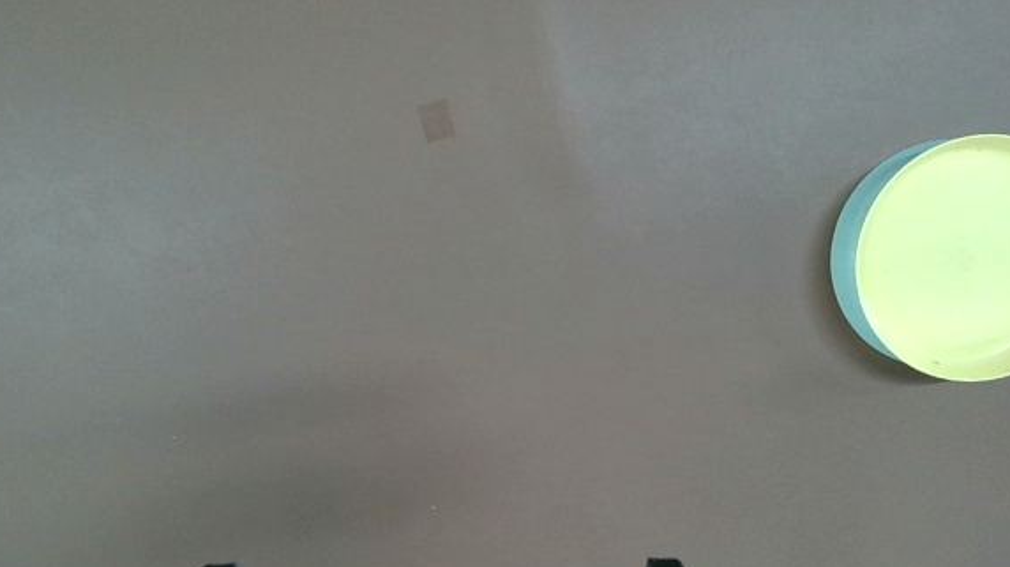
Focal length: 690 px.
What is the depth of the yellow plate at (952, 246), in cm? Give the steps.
Actual size ≈ 18.5 cm
Opposite edges: (952, 140), (952, 378)
Size in the image = 378 - 140 = 238 px
Depth = focal length × actual size / size in the image = 690 × 18.5 / 238 = 53.6 cm
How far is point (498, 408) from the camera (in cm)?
56.9
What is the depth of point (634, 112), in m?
0.537
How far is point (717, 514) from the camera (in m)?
0.575
